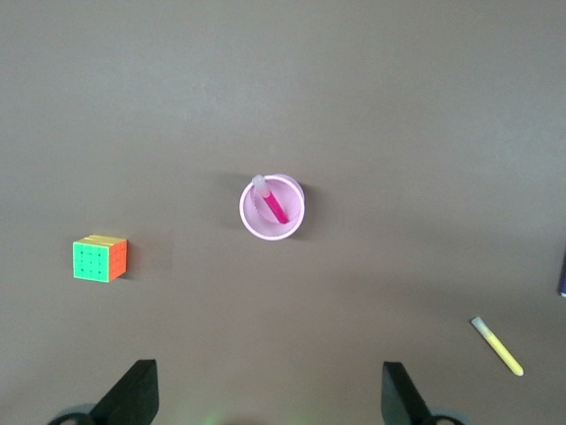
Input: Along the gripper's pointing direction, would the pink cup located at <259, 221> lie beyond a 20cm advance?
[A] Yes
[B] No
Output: A
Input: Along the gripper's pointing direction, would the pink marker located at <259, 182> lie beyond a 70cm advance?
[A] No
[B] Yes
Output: A
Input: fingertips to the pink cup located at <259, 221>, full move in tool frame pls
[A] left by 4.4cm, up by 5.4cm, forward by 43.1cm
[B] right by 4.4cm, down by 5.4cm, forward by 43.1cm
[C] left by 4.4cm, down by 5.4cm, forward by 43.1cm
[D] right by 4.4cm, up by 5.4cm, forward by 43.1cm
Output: A
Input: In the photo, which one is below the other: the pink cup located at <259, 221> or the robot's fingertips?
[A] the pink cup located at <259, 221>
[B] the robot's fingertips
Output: B
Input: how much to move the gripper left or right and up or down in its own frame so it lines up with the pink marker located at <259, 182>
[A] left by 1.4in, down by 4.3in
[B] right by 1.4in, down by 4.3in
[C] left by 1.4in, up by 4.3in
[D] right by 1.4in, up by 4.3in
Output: C
